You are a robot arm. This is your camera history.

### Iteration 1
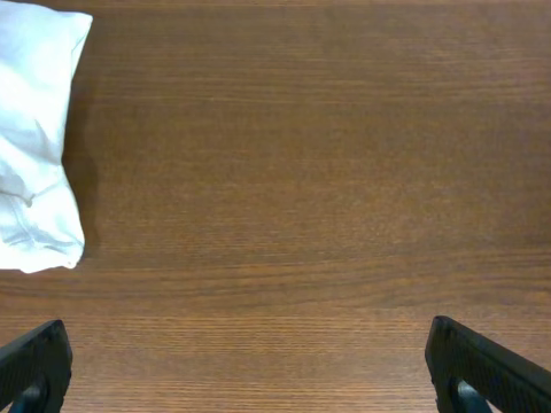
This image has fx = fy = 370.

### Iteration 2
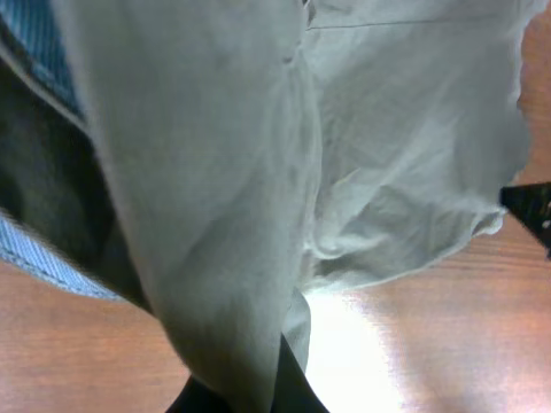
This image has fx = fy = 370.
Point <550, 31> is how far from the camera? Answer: 16.2 in.
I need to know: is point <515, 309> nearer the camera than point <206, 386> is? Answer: No.
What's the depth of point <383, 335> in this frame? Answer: 16.6 in.
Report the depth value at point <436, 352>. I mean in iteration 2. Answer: 18.1 in.
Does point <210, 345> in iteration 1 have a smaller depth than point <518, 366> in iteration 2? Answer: Yes.
